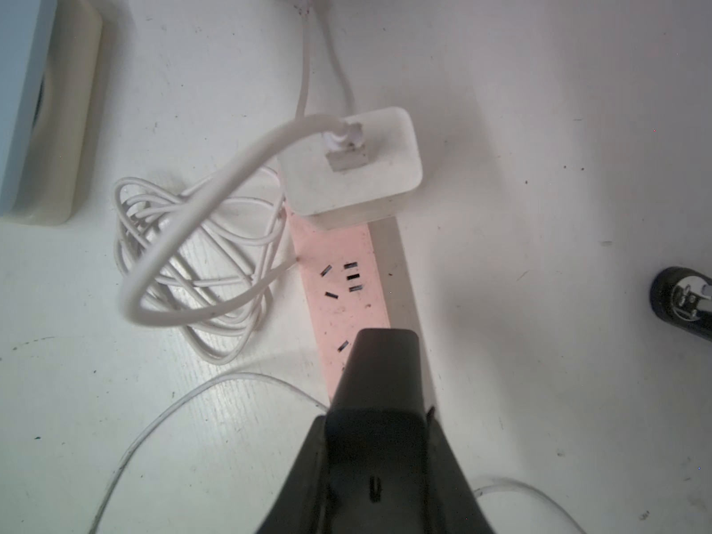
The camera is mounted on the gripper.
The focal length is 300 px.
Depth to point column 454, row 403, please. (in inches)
About 8.0 inches

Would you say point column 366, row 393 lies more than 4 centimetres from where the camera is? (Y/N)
Y

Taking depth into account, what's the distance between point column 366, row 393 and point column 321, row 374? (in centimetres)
About 12.7 centimetres

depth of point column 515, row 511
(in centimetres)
About 20.5 centimetres

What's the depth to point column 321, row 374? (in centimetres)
About 20.5 centimetres

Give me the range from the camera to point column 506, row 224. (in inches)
About 7.8 inches

